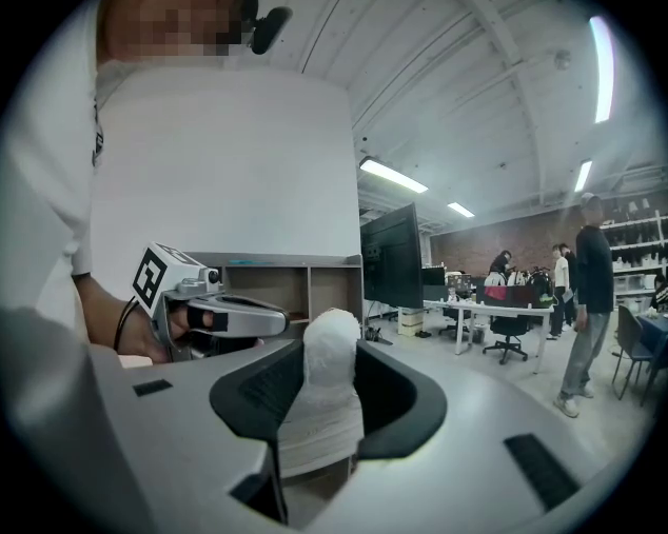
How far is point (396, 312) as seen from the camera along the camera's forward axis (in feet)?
14.600

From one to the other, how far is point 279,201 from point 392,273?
2.969 feet

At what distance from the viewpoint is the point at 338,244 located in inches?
33.19

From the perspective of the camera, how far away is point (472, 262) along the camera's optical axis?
3823 mm

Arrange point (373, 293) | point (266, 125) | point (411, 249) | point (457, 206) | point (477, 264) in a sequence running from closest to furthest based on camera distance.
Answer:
point (266, 125)
point (411, 249)
point (373, 293)
point (457, 206)
point (477, 264)

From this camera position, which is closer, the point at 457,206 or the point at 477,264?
the point at 457,206

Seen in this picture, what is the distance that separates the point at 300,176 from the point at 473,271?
5.303 m

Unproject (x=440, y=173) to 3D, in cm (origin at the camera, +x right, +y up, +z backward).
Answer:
(186.8, 163.2, -221.1)

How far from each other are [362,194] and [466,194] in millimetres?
2415

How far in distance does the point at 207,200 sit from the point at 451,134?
8.488 feet

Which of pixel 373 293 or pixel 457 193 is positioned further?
pixel 457 193

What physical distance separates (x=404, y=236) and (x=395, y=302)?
0.484m

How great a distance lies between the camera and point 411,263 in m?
1.002

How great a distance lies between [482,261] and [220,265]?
5.572 m

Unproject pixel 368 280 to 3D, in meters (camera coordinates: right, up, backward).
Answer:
(0.307, -0.124, -1.403)

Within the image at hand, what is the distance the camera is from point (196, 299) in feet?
0.482

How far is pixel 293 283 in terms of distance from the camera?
2.315 ft

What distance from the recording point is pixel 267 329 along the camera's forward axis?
6.15 inches

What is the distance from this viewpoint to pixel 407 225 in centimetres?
101.9

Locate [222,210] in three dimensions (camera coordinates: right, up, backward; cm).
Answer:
(-49.0, 24.9, -59.3)

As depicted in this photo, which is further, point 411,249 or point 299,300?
point 411,249

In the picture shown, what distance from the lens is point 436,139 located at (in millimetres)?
1507

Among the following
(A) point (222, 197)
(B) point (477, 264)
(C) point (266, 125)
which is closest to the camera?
(A) point (222, 197)
